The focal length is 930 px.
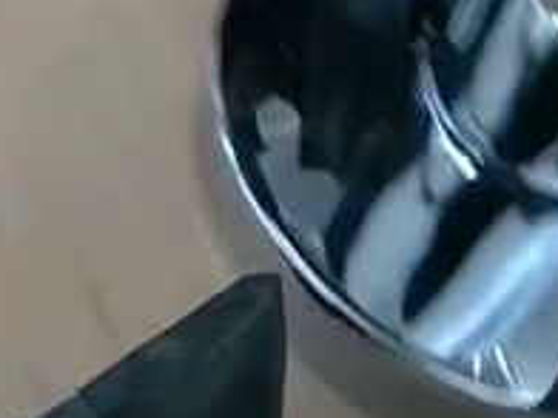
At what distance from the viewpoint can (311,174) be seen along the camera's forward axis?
0.12m

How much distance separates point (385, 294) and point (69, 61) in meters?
0.06

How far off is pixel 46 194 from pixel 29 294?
0.047 feet

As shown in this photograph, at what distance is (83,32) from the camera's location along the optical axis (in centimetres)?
14.1

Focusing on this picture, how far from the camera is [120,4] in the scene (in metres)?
0.14

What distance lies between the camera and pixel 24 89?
13.6 cm

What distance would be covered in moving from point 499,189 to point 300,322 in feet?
0.10

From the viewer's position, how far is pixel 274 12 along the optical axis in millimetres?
127

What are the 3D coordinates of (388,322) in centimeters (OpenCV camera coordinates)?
(1.4, 1.4, 11.2)

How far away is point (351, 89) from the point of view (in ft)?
0.40

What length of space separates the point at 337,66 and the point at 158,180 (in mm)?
30

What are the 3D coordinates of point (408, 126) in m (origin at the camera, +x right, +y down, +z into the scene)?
(0.017, -0.011, 0.119)

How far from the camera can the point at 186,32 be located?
144 millimetres

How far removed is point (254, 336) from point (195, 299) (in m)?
0.04

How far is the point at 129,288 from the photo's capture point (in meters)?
0.12

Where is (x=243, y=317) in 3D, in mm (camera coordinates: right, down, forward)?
(-3, 10, 91)

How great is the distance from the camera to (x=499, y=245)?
4.55 inches
